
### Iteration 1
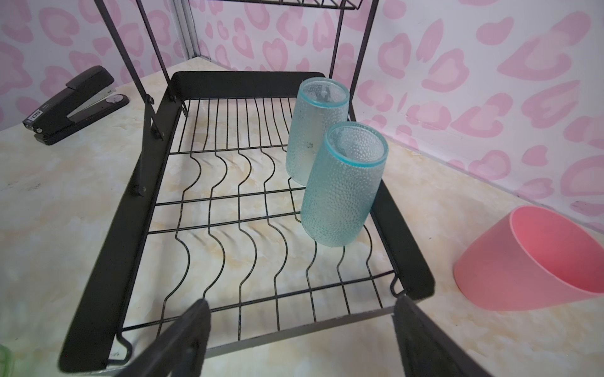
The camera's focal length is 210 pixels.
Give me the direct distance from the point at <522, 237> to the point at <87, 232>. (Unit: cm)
51 cm
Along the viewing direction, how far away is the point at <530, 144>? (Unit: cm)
34 cm
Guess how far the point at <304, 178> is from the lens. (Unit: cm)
29 cm

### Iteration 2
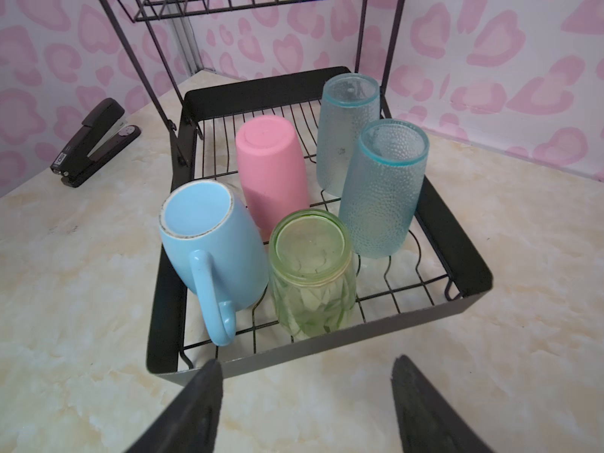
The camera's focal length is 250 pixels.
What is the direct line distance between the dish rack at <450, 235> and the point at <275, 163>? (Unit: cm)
19 cm

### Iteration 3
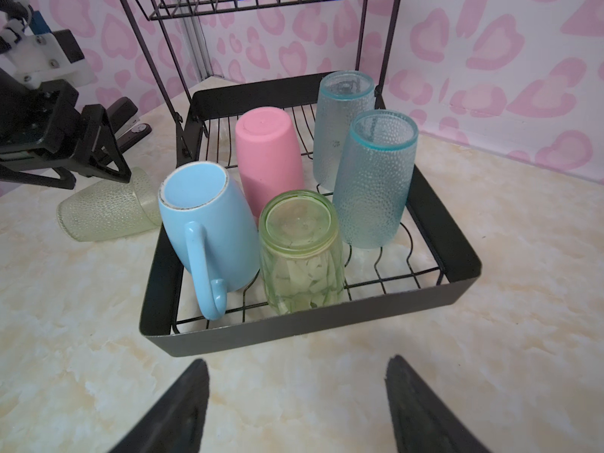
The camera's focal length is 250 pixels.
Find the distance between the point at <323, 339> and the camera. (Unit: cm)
25 cm
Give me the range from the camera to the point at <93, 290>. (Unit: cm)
30 cm
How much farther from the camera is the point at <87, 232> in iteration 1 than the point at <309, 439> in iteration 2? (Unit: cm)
5 cm
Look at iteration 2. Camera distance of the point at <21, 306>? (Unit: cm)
30 cm
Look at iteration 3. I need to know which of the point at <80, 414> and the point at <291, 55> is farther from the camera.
The point at <291, 55>
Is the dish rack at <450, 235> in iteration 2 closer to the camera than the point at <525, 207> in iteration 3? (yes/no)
Yes
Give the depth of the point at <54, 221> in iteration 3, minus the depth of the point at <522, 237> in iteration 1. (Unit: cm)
14 cm
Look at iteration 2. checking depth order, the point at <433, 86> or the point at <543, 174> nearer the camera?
The point at <543, 174>
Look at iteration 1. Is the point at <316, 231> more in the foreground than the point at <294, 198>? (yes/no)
Yes
